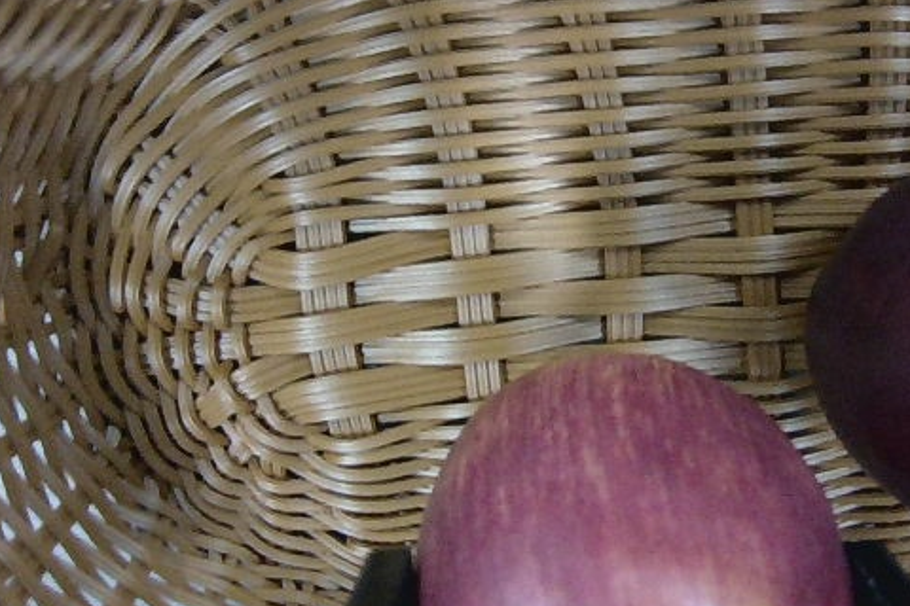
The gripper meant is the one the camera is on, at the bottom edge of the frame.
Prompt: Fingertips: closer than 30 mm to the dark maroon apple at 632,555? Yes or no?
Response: No.

